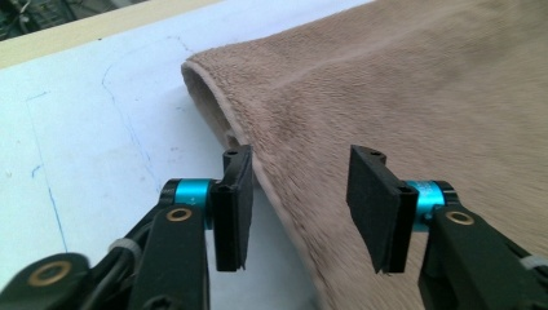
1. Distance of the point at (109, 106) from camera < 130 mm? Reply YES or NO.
NO
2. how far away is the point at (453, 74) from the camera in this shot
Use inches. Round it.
8 in
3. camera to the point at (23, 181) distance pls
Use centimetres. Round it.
16 cm
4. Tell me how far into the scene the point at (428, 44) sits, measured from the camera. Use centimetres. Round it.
22 cm
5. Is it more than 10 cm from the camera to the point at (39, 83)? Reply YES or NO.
YES
